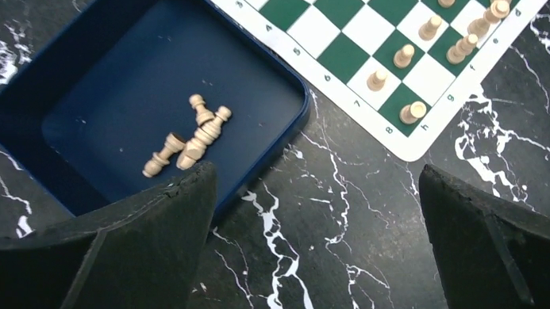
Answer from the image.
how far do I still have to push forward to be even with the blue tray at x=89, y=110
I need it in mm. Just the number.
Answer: 127
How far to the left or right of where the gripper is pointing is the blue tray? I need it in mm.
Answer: 208 left
